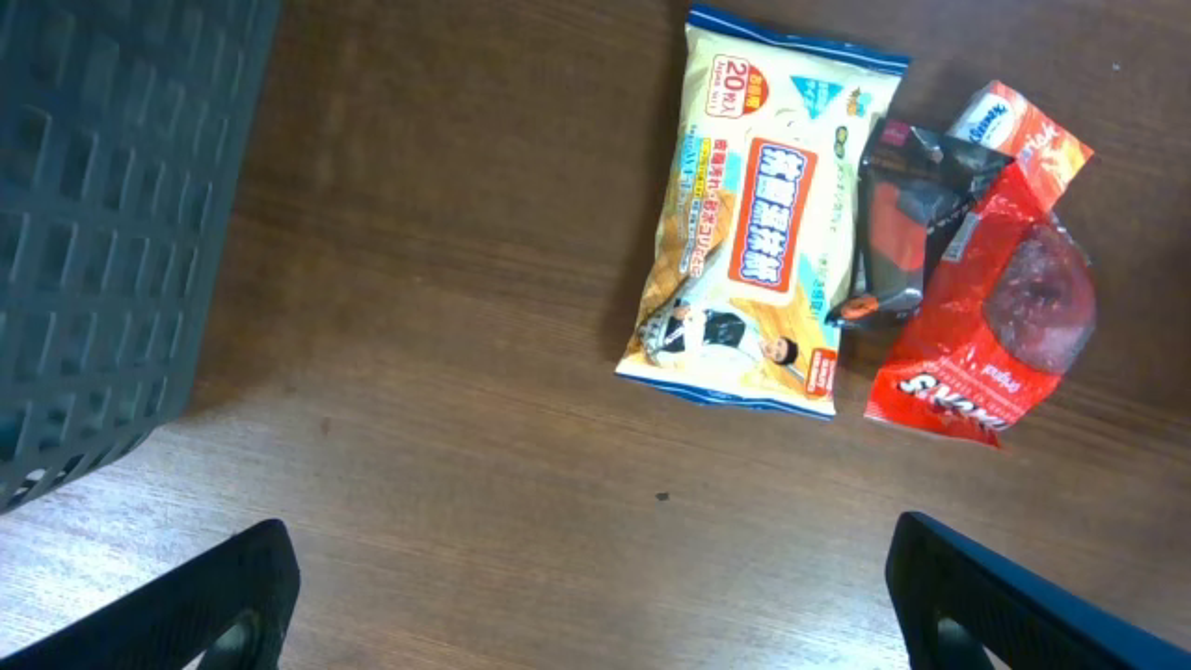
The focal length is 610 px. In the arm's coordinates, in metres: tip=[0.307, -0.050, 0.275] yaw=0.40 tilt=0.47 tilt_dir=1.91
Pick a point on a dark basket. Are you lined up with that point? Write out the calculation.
Dark basket: pixel (131, 73)
Where the gripper would land: (581, 394)
Offset right in the image ≈ -0.191 m
Offset up in the image ≈ 0.142 m
Image right, in the arm's axes = (cos(yaw), sin(yaw)) = (cos(0.40), sin(0.40)) = (0.921, 0.389)
Image up, in the arm's axes = (-sin(yaw), cos(yaw)) = (-0.389, 0.921)
Move = offset right · image right + offset up · image up = -0.191 · (0.921, 0.389) + 0.142 · (-0.389, 0.921) = (-0.231, 0.056) m
Goal = tip + move = (0.307, -0.050) + (-0.231, 0.056) = (0.076, 0.006) m
Length of the move = √((-0.231)² + 0.056²) = 0.238 m
Lined up (within 0.02 m)? 0.238 ≥ 0.02, so no
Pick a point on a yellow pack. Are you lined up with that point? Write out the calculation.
Yellow pack: pixel (788, 93)
Where the gripper would land: (581, 394)
Offset right in the image ≈ 0.118 m
Offset up in the image ≈ 0.179 m
Image right, in the arm's axes = (cos(yaw), sin(yaw)) = (cos(0.40), sin(0.40)) = (0.921, 0.389)
Image up, in the arm's axes = (-sin(yaw), cos(yaw)) = (-0.389, 0.921)
Move = offset right · image right + offset up · image up = 0.118 · (0.921, 0.389) + 0.179 · (-0.389, 0.921) = (0.039, 0.211) m
Goal = tip + move = (0.307, -0.050) + (0.039, 0.211) = (0.346, 0.161) m
Length of the move = √(0.039² + 0.211²) = 0.215 m
Lined up (within 0.02 m)? 0.215 ≥ 0.02, so no
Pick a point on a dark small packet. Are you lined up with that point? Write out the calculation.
Dark small packet: pixel (927, 174)
Where the gripper would land: (581, 394)
Offset right in the image ≈ 0.204 m
Offset up in the image ≈ 0.135 m
Image right, in the arm's axes = (cos(yaw), sin(yaw)) = (cos(0.40), sin(0.40)) = (0.921, 0.389)
Image up, in the arm's axes = (-sin(yaw), cos(yaw)) = (-0.389, 0.921)
Move = offset right · image right + offset up · image up = 0.204 · (0.921, 0.389) + 0.135 · (-0.389, 0.921) = (0.135, 0.204) m
Goal = tip + move = (0.307, -0.050) + (0.135, 0.204) = (0.442, 0.154) m
Length of the move = √(0.135² + 0.204²) = 0.245 m
Lined up (within 0.02 m)? 0.245 ≥ 0.02, so no
